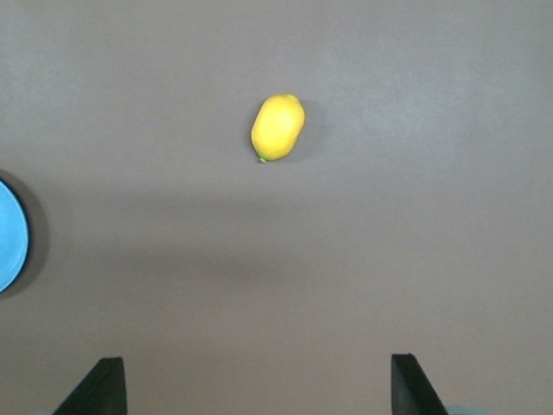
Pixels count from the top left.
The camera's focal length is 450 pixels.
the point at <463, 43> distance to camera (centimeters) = 57.3
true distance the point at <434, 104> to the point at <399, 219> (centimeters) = 15.9
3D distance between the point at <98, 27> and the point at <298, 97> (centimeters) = 28.4
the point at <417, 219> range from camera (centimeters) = 60.9
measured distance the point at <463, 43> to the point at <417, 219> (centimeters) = 23.7
